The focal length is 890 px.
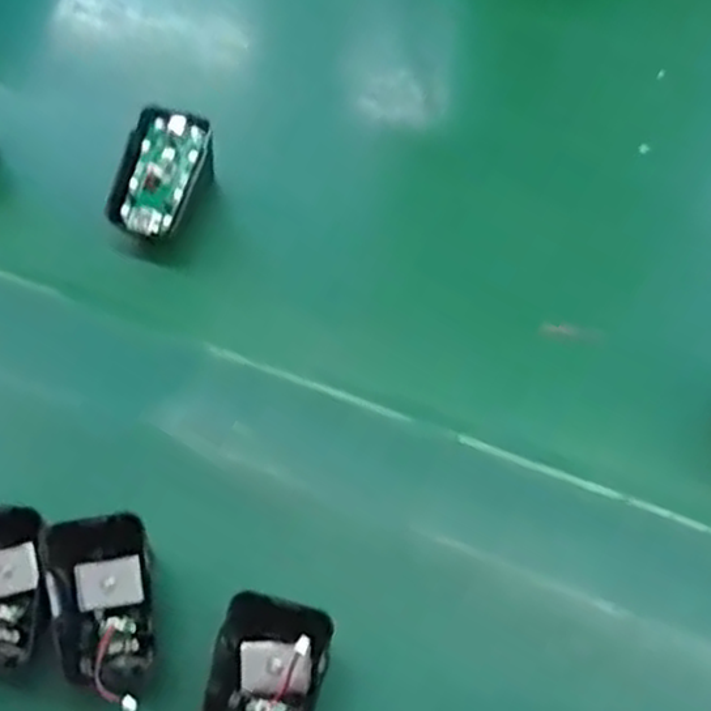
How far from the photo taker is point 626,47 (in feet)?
2.253

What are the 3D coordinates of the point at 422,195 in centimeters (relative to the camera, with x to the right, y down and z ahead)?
(5.3, -12.4, 73.3)

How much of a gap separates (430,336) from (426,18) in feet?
0.797

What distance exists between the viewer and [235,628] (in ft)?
1.149

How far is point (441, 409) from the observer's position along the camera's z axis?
77.9 centimetres

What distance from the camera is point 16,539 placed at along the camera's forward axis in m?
0.370

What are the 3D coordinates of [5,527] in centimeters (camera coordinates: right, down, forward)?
(-14.9, 7.4, 36.8)

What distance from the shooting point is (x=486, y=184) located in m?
0.734

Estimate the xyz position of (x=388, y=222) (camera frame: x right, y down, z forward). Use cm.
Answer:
(2.6, -10.2, 73.1)

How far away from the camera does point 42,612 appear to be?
361mm

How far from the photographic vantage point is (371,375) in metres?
0.762

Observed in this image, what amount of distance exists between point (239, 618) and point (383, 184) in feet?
1.461

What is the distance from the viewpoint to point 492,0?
67.4cm

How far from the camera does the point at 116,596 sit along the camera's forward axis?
370 mm

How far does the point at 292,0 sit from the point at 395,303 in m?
0.239
